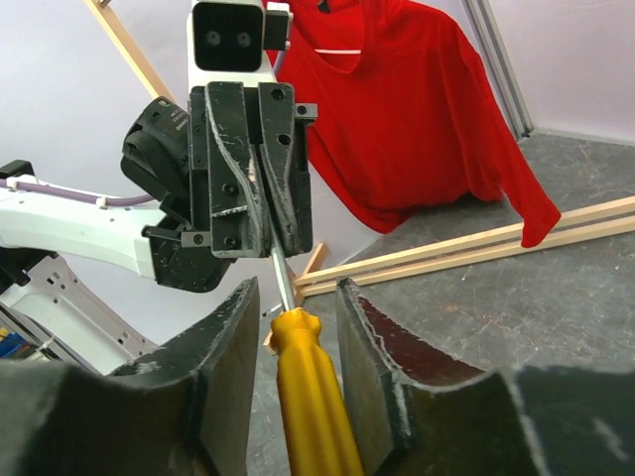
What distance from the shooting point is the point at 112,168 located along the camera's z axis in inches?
28.86

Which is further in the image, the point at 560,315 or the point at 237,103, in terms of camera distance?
the point at 560,315

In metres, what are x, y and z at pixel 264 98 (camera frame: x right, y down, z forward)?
(-0.030, -0.079, 0.241)

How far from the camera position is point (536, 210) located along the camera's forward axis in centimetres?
43.2

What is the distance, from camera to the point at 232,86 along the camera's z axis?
240mm

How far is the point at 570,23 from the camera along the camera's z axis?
2.133 feet

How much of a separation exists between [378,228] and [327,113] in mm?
249

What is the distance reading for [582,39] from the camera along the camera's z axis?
645 millimetres

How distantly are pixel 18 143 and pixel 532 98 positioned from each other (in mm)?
915

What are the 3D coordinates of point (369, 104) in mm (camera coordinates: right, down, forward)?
(66, -171, 552)

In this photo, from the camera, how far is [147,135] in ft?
1.017

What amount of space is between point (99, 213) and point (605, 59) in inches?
27.75

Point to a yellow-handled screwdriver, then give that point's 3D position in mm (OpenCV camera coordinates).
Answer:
[311,397], at (-2, 40, 107)

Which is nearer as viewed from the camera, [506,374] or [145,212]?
[506,374]

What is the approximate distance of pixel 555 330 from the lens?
0.465 meters

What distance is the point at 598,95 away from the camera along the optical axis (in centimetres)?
67.9

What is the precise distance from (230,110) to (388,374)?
19.9 cm

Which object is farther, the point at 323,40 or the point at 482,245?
the point at 482,245
